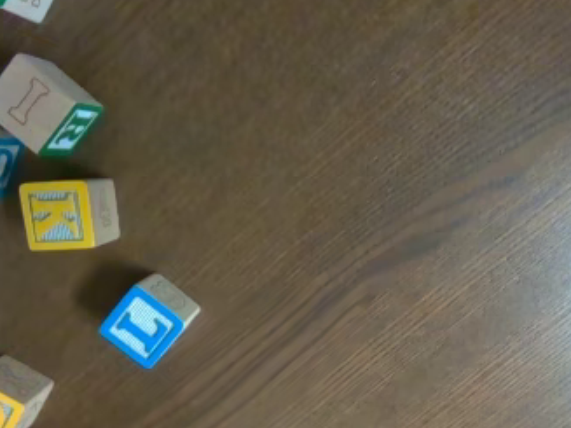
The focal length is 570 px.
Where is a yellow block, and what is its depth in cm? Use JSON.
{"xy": [55, 200], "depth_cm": 25.4}
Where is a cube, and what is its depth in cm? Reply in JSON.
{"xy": [39, 103], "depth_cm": 24.5}
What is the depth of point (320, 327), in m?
0.300
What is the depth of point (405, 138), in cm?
28.3
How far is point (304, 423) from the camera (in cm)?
31.1
